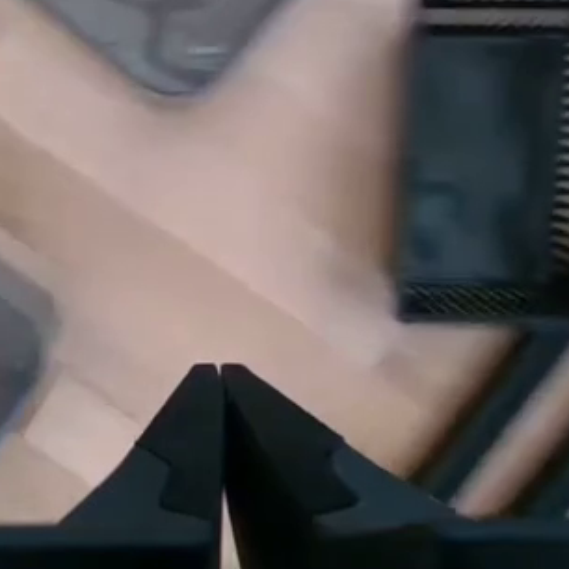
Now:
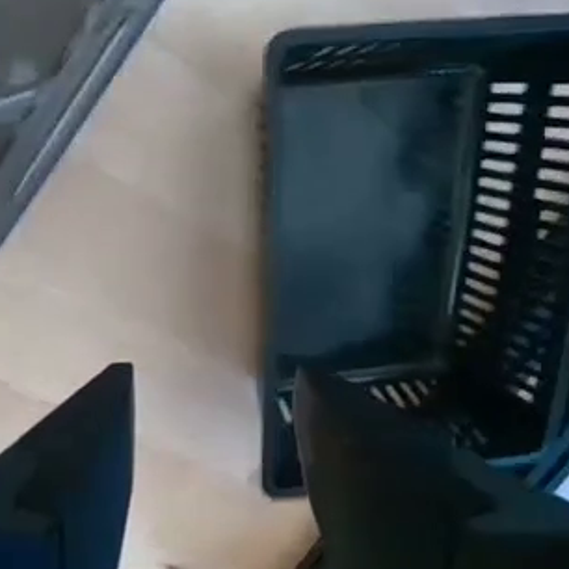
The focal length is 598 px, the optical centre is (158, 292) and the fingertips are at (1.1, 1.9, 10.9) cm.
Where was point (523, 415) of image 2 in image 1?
out of view
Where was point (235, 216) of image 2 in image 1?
[376, 136]
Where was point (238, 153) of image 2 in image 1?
[380, 85]
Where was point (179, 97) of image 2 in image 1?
[331, 34]
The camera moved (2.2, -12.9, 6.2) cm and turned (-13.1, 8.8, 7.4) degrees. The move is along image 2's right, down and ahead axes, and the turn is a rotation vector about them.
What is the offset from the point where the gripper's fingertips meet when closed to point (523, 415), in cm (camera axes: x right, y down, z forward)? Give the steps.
Same point in image 1: out of view, so can't triangulate
Depth by eye ~ 22.5 cm
Right of the camera ~ 13.9 cm
Down from the camera ~ 4.7 cm
From the fingertips = (right, down, depth) - fingertips = (13.9, 4.7, 22.5) - (1.1, 1.9, 10.9) = (12.8, 2.8, 11.6) cm
Is that point where the fingertips would close? no
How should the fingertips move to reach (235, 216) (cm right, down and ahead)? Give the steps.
Same point in image 1: (376, 136)
Lens distortion: small
With the camera's turn undone = (376, 136) rotated by (13.1, -8.8, -7.4) degrees = (260, -35)
Disparity in y = -35 - 216 = -251 px
Pixels from centre = -35 - 292 = -327 px
Depth = (focal length * move down - pixels from centre * move ahead) / disparity = (598 * (-12.9) - (-327) * 6.2) / (-251) = (-7714.2 - (-2027.4)) / (-251) = -5686.8 / (-251) = 22.7 cm
Right of the camera = (x - centre x) * depth / focal length = (235 - 158) * 22.7 / 598 = 2.9 cm
Down from the camera = (y - centre y) * depth / focal length = (216 - 292) * 22.7 / 598 = -2.9 cm
From the fingertips = (right, down, depth) - fingertips = (2.9, -2.9, 22.7) - (1.1, 1.9, 10.9) = (1.8, -4.8, 11.8) cm
Is that point where the fingertips would close? no
